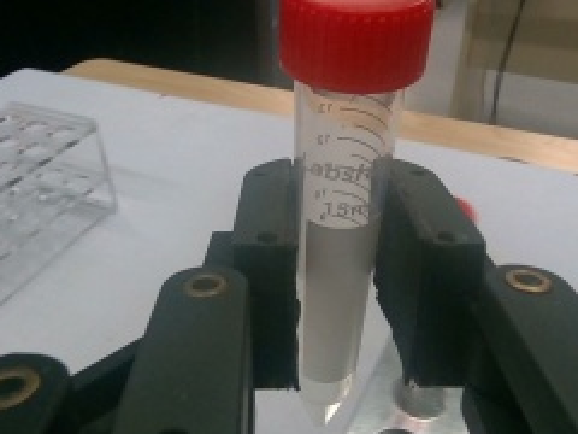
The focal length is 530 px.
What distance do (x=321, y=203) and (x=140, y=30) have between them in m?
1.401

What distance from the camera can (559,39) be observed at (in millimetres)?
1350

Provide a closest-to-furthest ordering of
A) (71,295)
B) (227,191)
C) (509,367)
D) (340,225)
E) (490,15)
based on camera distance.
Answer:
1. (509,367)
2. (340,225)
3. (71,295)
4. (227,191)
5. (490,15)

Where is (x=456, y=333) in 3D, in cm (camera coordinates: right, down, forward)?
(2.6, 1.8, 8.1)

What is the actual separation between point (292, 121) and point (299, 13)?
433 millimetres

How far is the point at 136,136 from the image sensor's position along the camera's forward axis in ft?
1.566

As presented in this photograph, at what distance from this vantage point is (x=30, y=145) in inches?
12.96

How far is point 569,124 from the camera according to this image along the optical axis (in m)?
1.887

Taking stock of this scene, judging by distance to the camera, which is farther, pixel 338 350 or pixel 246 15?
pixel 246 15

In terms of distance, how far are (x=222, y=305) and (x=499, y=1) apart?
1.536 m

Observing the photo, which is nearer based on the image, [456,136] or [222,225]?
[222,225]

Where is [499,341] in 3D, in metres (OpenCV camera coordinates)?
(0.027, 0.016, 0.068)

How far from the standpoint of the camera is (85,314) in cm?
30.5

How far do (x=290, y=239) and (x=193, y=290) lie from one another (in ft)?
0.052

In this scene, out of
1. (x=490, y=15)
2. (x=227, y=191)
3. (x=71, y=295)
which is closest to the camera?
(x=71, y=295)

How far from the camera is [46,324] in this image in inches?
11.83

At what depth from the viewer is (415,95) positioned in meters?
2.173

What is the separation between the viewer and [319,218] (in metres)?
0.087

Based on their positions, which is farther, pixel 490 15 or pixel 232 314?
pixel 490 15

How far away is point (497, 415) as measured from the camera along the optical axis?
0.073 m

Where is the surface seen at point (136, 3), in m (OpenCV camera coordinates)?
(-0.382, -0.533, 1.304)

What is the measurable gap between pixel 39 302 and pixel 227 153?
0.197 meters

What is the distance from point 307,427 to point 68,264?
0.192 metres
